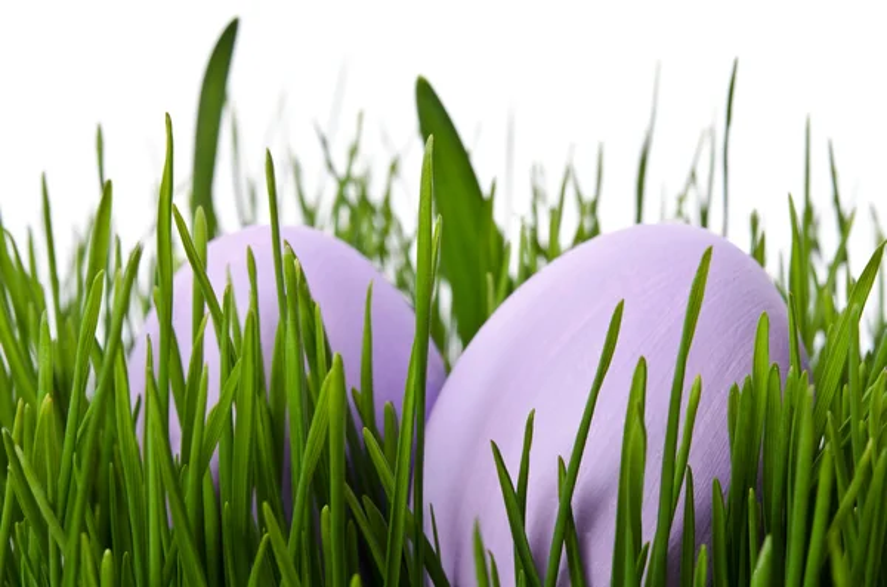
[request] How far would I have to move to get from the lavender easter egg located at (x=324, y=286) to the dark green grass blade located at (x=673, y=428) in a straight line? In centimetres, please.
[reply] 7.5
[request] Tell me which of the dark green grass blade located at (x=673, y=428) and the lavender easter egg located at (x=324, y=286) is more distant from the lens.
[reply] lavender easter egg
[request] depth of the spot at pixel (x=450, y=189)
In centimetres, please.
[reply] 27.5
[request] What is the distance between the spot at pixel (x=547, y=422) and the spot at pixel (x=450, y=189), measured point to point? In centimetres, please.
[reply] 8.1
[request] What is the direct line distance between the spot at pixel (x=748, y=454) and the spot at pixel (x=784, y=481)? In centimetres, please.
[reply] 0.7
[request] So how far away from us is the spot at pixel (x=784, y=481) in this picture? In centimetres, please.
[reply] 19.3
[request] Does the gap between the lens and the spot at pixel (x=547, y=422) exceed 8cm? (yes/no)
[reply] Yes.
